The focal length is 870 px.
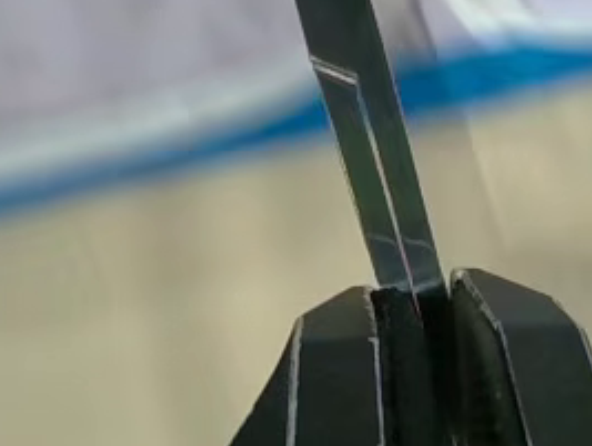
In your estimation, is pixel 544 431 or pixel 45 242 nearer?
pixel 544 431

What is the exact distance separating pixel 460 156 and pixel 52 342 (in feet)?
0.213

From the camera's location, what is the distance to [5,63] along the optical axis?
129 millimetres

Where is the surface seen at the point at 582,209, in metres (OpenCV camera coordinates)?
(0.043, -0.002, 0.129)

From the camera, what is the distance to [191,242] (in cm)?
12.7

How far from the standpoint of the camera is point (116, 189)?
5.02 inches

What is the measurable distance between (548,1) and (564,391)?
3.05 inches

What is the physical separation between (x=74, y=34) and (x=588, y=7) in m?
0.076

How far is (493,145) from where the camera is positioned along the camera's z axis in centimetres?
12.6

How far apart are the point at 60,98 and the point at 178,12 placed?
0.021 metres

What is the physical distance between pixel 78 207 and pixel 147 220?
0.010m

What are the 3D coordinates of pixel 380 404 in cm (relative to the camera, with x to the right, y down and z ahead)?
(0.7, 1.5, 6.9)

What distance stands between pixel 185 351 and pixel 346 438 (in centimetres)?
6.5

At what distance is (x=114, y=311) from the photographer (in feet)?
0.419

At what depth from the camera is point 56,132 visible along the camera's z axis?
0.420 ft

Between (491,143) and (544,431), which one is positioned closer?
(544,431)

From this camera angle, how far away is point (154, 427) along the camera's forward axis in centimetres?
12.7

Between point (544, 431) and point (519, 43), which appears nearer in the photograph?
point (544, 431)

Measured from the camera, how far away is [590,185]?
0.129 metres

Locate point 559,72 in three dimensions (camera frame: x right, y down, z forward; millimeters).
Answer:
(39, -22, 128)

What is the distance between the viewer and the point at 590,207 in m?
0.129
